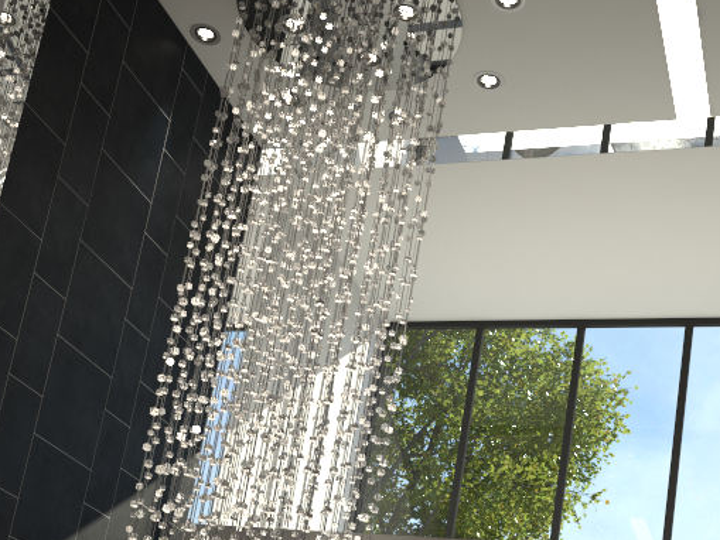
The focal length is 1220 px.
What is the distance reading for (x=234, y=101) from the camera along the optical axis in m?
8.44

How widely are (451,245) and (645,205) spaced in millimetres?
1563

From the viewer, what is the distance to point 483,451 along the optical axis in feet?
33.0

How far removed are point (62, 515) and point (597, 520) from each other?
4.63 metres

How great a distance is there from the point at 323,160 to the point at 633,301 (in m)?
3.86

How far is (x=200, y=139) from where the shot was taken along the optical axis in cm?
806

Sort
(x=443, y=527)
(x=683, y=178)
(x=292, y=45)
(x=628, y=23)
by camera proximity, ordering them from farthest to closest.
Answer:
1. (x=443, y=527)
2. (x=683, y=178)
3. (x=292, y=45)
4. (x=628, y=23)

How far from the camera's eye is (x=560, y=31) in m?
7.34

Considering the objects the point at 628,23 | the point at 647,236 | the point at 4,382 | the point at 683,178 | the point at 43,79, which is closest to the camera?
the point at 4,382

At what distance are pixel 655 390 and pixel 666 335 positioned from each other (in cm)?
48

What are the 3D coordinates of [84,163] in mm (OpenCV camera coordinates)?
(-1480, -548, 6852)

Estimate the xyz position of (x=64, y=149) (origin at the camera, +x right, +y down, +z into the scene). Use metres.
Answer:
(-1.55, -0.61, 6.70)

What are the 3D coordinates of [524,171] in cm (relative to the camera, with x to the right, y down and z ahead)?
(110, -63, 860)

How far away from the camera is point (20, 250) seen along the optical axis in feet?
20.6

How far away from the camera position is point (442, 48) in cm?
763

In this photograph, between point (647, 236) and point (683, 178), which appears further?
point (647, 236)

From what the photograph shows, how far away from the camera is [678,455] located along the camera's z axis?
9.45 m

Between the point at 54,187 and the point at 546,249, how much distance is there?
163 inches

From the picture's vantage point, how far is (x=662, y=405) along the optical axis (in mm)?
9738

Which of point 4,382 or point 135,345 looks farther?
point 135,345

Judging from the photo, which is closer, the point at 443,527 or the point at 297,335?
the point at 297,335

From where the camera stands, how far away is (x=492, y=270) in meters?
9.85

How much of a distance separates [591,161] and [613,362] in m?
2.28
